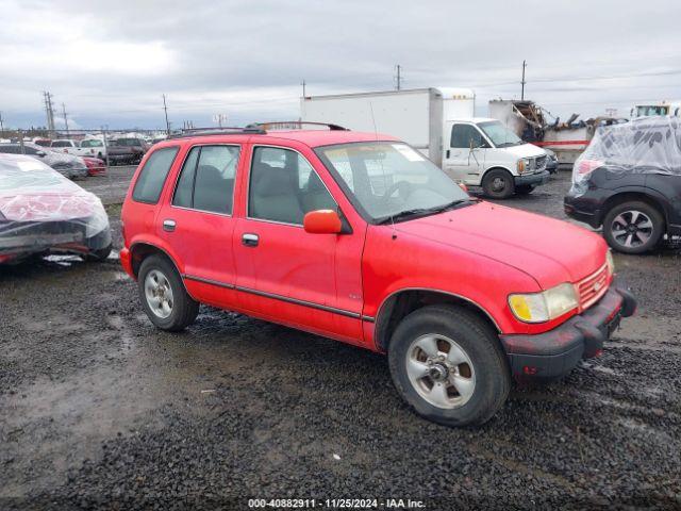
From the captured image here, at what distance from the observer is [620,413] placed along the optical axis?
3.54 m

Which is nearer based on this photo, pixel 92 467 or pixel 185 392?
pixel 92 467

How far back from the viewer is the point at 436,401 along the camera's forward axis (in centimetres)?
347

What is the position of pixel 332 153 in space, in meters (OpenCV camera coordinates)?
(-0.06, -0.74, 4.07)

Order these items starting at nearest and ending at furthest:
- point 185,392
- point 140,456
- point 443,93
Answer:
point 140,456 → point 185,392 → point 443,93

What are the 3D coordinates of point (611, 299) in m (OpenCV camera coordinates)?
(1.80, 0.29, 3.70)

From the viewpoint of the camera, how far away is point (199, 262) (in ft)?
15.2

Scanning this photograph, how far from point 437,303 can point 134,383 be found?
240 cm

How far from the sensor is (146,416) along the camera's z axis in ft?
12.2

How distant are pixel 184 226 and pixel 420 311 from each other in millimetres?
2258

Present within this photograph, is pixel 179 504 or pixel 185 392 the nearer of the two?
pixel 179 504

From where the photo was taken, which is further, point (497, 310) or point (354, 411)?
point (354, 411)

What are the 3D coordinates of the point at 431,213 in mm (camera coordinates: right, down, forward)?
(644, -298, 3949)

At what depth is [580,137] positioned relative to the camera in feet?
65.5

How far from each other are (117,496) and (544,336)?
2.43m

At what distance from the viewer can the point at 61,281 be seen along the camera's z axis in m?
7.29

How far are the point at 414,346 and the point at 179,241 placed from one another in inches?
91.4

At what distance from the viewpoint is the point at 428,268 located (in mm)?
3340

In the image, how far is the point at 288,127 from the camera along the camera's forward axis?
16.9 feet

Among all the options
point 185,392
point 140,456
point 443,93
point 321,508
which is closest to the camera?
point 321,508

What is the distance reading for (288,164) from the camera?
414 cm

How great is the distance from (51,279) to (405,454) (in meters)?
6.01

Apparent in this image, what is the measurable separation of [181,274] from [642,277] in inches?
208
